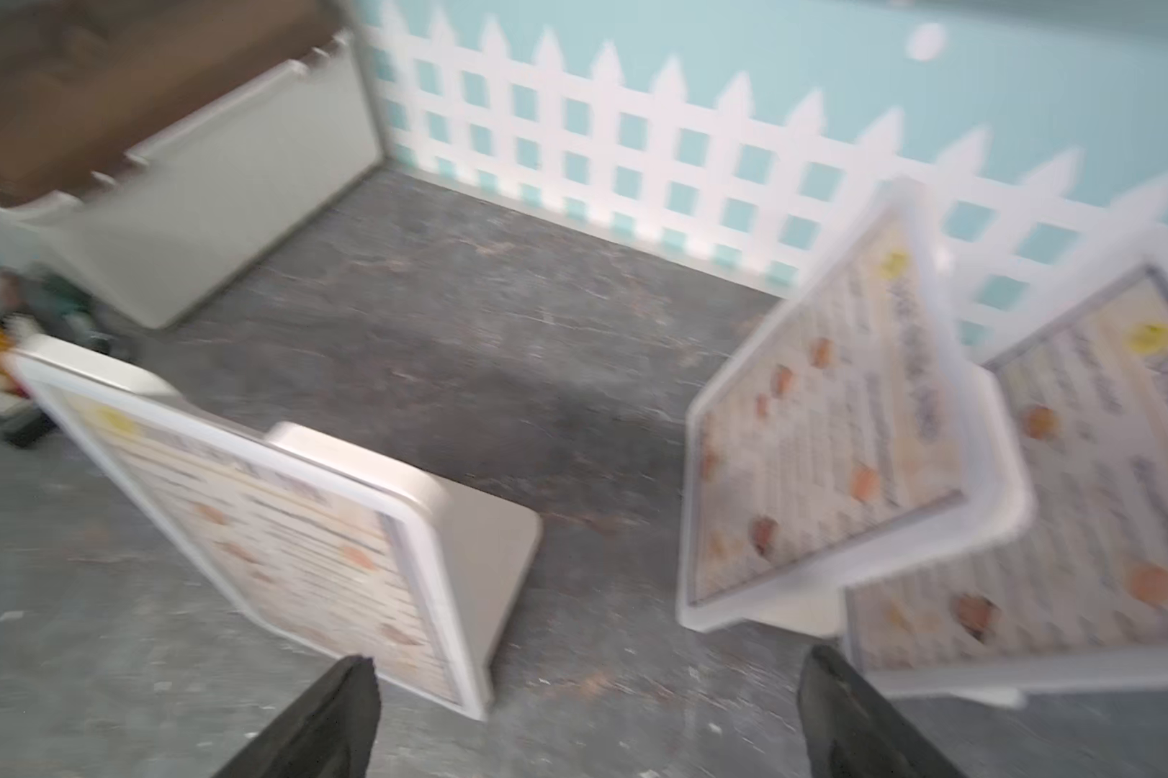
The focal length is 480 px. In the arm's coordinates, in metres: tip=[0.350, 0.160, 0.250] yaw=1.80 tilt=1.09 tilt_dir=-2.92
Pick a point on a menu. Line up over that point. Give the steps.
Menu: pixel (1146, 559)
Where the gripper would land: (579, 758)
Offset right in the image ~ 0.217 m
Offset up in the image ~ 0.054 m
Image right, in the arm's axes = (cos(yaw), sin(yaw)) = (cos(1.80), sin(1.80)) = (-0.227, 0.974)
Image up, in the arm's axes = (-sin(yaw), cos(yaw)) = (-0.974, -0.227)
Move = offset right * image right + offset up * image up = 0.217 * (-0.227, 0.974) + 0.054 * (-0.974, -0.227) = (-0.102, 0.199) m
New position = tip + move = (0.350, 0.160) + (-0.102, 0.199) = (0.248, 0.359) m
Distance to move = sqrt((-0.102)**2 + 0.199**2) = 0.224 m
Already lined up (within 0.02 m)? 0.224 >= 0.02, so no
